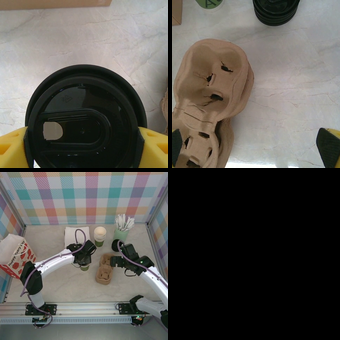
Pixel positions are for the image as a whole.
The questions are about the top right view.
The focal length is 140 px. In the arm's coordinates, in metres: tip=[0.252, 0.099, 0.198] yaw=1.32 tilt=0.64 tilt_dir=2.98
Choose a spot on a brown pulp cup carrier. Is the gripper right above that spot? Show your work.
Brown pulp cup carrier: pixel (213, 87)
Where the gripper would land: (255, 118)
Error right in the picture ≈ -0.065 m
Error up in the picture ≈ 0.053 m
Picture right, in the arm's axes = (cos(yaw), sin(yaw)) = (cos(1.32), sin(1.32)) = (0.248, 0.969)
Picture up, in the arm's axes = (-sin(yaw), cos(yaw)) = (-0.969, 0.248)
Move = error right * picture right + error up * picture up = -0.065 * (0.248, 0.969) + 0.053 * (-0.969, 0.248) = (-0.067, -0.050) m
Target = tip + move = (0.252, 0.099) + (-0.067, -0.050) = (0.185, 0.049) m
Distance to move = sqrt((-0.067)^2 + (-0.050)^2) = 0.084 m
Lined up (within 0.02 m)? 0.084 >= 0.02, so no
